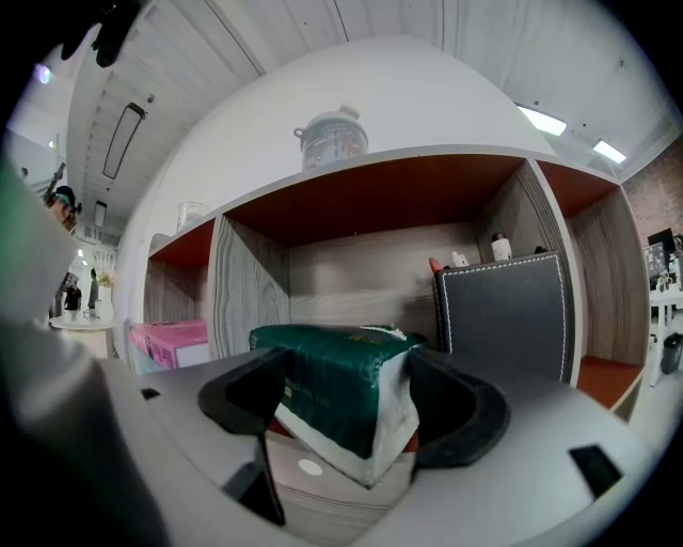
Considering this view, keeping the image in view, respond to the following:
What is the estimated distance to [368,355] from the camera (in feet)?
0.300

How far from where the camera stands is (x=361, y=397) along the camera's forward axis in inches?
3.33

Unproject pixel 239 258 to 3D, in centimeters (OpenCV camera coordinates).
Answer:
(-11.9, -1.9, 16.7)

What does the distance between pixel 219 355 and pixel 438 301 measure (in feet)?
0.633

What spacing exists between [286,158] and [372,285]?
0.346 m

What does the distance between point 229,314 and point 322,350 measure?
114 millimetres

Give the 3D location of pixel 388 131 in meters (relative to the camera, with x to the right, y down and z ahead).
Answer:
(0.092, -0.289, 0.259)

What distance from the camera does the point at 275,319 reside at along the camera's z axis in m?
0.217

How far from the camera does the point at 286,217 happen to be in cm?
17.4

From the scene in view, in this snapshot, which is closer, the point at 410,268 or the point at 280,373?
the point at 280,373

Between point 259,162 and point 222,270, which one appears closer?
point 222,270

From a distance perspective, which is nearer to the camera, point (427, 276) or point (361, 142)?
point (361, 142)

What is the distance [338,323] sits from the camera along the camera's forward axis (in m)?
0.229

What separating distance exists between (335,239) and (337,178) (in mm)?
128

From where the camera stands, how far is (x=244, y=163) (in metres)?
0.368

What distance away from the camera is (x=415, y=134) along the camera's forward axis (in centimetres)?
24.3

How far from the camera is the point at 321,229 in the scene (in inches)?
8.36
